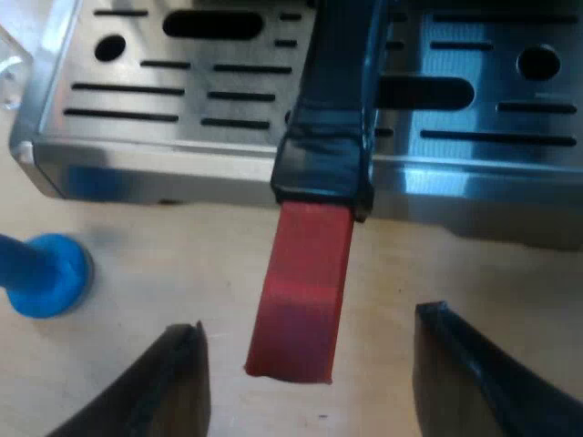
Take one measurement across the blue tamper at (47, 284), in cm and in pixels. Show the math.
True size ≈ 4.8 cm
Opposite edges: (47, 234), (47, 317)
Size in the image = 317 - 234 = 83 px
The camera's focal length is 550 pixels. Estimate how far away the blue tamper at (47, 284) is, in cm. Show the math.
Distance from the camera = focal length × true size / size in the image = 550 × 4.8 / 83 = 31.8 cm
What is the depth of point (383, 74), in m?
0.273
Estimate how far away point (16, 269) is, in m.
0.288
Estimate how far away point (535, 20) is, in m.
0.267
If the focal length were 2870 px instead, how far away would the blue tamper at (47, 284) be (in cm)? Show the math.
Distance from the camera = focal length × true size / size in the image = 2870 × 4.8 / 83 = 166.0 cm
